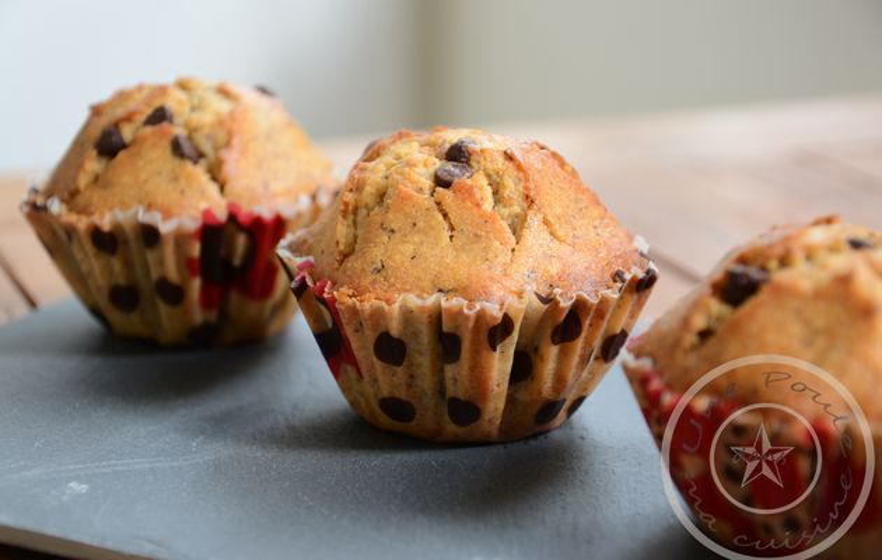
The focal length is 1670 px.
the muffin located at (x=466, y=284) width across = 70 millimeters
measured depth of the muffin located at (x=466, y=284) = 316 millimeters
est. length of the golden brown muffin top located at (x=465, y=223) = 65 millimeters
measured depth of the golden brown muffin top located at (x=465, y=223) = 321 millimeters
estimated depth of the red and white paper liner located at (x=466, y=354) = 320 millimeters
